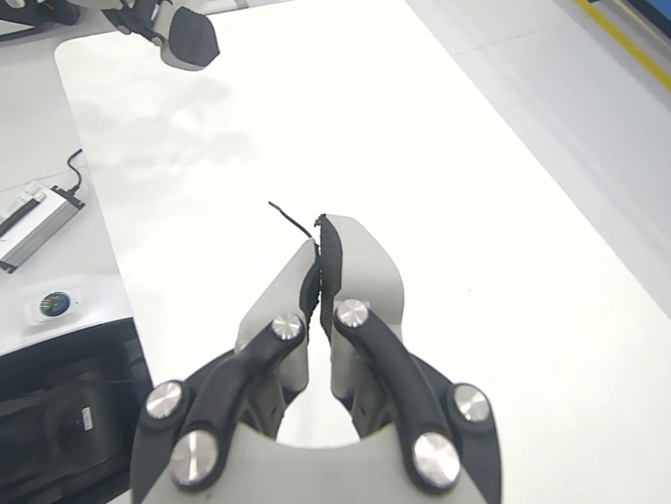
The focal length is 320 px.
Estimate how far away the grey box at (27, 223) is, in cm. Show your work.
True size ≈ 15.6 cm
Endpoints: (9, 203), (44, 243)
Size in pixels = sqrt((44 - 9)^2 + (243 - 203)^2) = 53 px
Depth = focal length * true size / size in pixels = 320 * 15.6 / 53 = 94.2 cm
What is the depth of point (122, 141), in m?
0.399
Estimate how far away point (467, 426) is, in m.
0.066
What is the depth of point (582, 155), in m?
1.315
